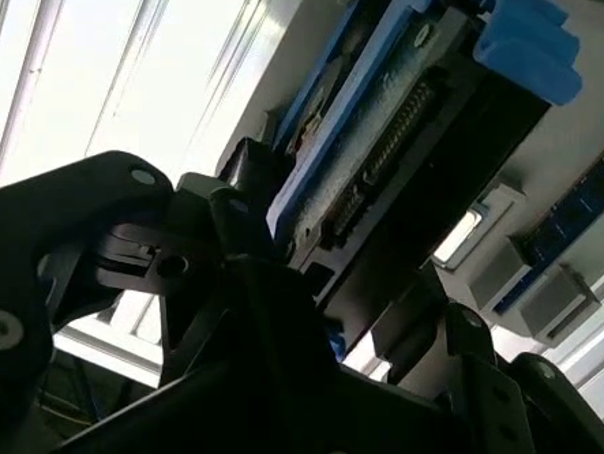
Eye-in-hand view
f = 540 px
> If you measured from the camera, how much farther would the point at x=565, y=300 be than the point at x=428, y=23 (millimeters)? Number only.
170
> Which of these is closer to the viewer: the point at x=52, y=340 or the point at x=541, y=445?
point at x=52, y=340
> Next: the point at x=160, y=176 or the point at x=40, y=224, which is closer to the camera?
point at x=40, y=224
> Find the depth of the point at x=531, y=101. Give it in millimeters. Number only.
95
